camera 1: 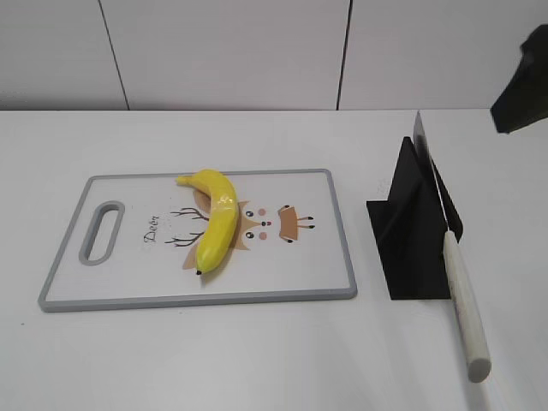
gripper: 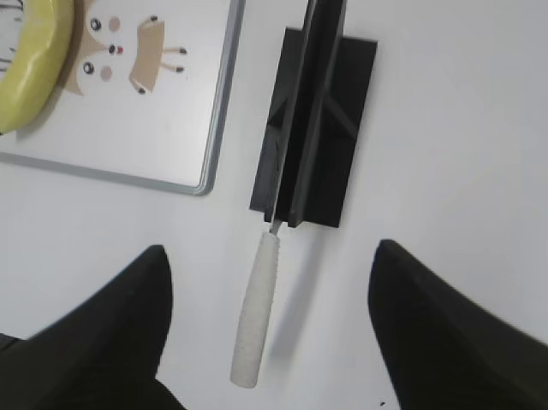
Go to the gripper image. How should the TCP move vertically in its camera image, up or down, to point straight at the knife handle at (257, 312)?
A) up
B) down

B

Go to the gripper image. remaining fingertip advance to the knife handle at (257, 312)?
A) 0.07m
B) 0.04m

A

